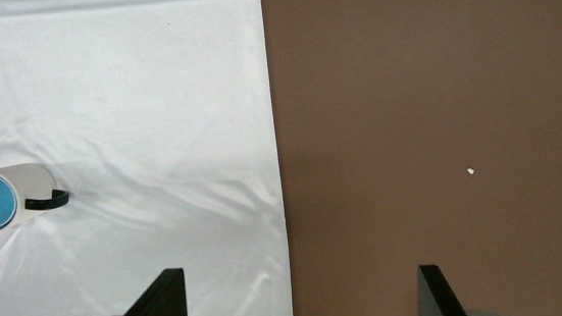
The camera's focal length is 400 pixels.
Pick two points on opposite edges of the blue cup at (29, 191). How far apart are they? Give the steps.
True span ≈ 8.0 cm
Edges: (22, 164), (35, 214)
Span in pixels = √((35 - 22)² + (214 - 164)²) = 52 px
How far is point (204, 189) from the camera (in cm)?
63.5
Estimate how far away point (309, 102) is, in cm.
62.2
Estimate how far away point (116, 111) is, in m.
0.628
